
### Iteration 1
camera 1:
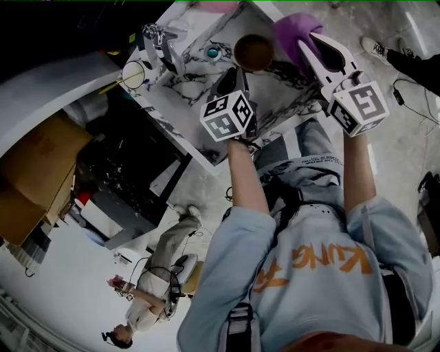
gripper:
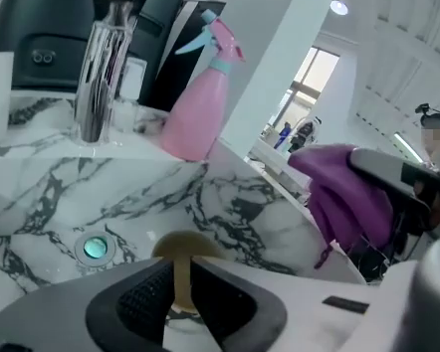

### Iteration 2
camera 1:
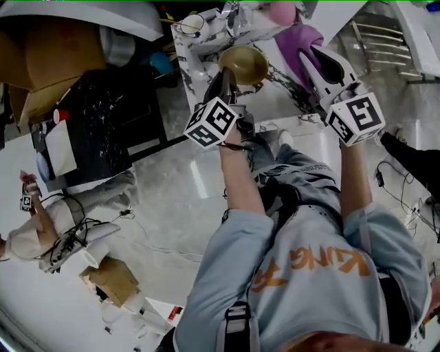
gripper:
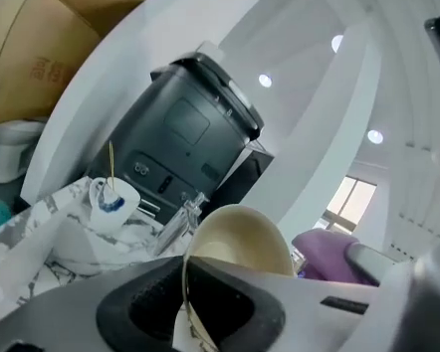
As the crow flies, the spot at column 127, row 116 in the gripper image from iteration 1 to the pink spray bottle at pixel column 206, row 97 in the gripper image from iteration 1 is 0.108 m.
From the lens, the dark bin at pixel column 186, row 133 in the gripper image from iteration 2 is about 0.560 m away.
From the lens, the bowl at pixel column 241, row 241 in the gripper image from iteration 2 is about 0.144 m away.
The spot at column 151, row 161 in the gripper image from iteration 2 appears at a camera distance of 0.522 m.
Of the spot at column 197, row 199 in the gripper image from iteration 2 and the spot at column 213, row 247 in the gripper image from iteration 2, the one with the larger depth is the spot at column 197, row 199 in the gripper image from iteration 2.
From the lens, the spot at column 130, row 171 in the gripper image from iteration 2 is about 0.497 m away.
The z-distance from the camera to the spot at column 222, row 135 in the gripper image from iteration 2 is 0.645 m.
